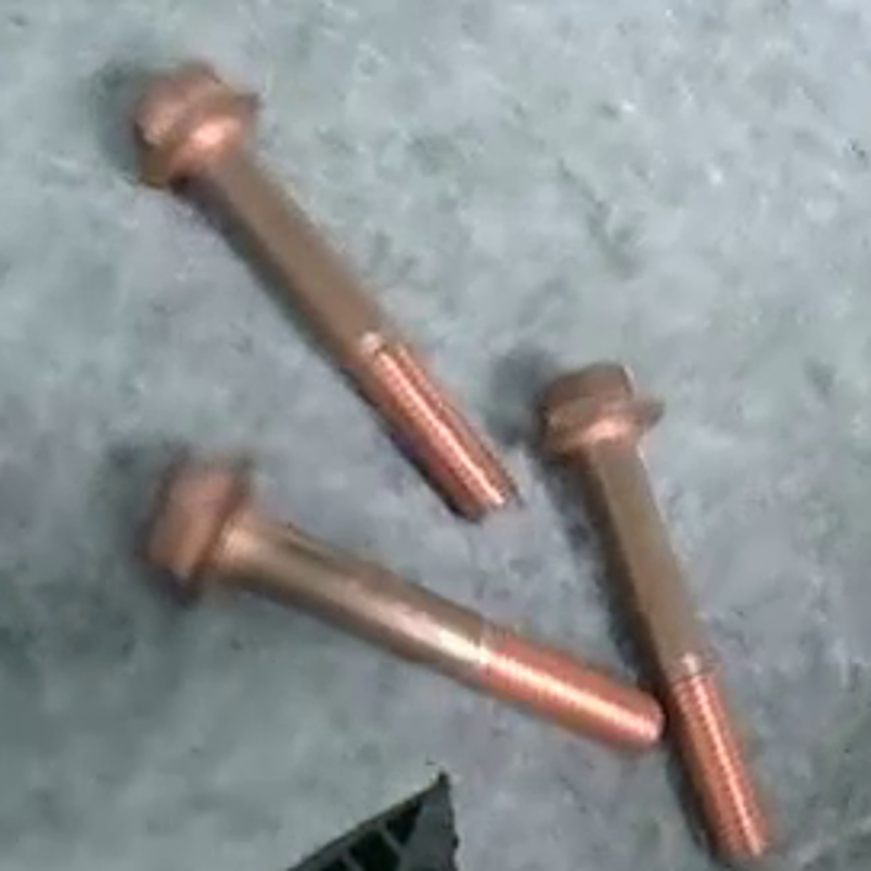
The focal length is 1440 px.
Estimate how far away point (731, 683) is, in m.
0.219
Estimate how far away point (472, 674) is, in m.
0.195
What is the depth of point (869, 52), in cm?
29.0
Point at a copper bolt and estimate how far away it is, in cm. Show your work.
Location: (193, 123)
Edge pixels: (152, 88), (492, 450)
Size in pixels = √((492 − 152)² + (450 − 88)²) = 497 px
True size ≈ 6.8 cm
Distance from the camera = focal length × true size ÷ size in pixels = 1440 × 6.8 ÷ 497 = 19.7 cm
